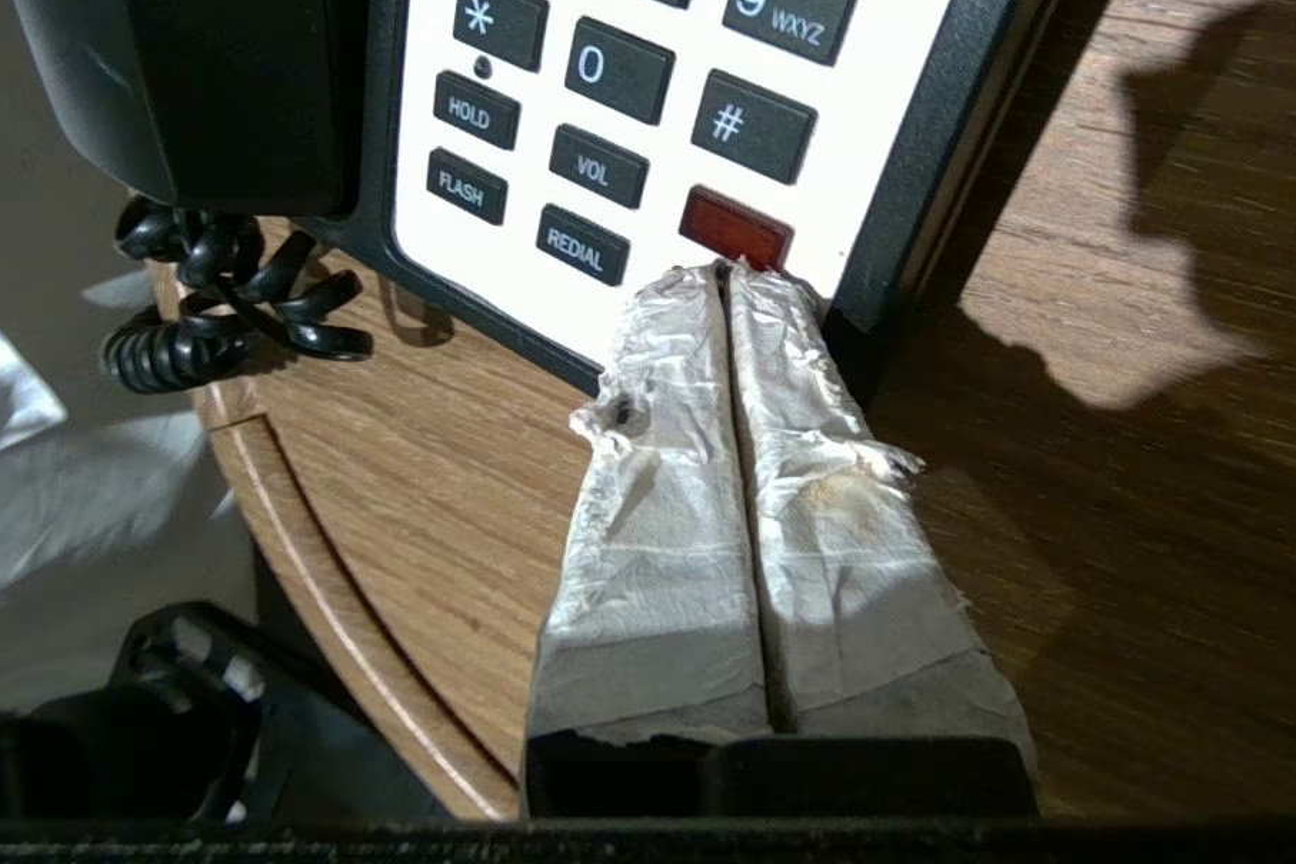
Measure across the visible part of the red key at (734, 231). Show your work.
Actual size ≈ 1.4 cm
Edge pixels: (685, 208), (786, 255)
Size in pixels = √((786 - 685)² + (255 - 208)²) = 111 px
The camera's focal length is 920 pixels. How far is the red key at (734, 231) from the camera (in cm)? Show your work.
Distance from the camera = focal length · actual size / size in pixels = 920 · 1.4 / 111 = 11.6 cm
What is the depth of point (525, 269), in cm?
13.7
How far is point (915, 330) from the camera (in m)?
0.142
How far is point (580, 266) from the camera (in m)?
0.132
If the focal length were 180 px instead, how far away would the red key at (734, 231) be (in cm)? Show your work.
Distance from the camera = focal length · actual size / size in pixels = 180 · 1.4 / 111 = 2.3 cm
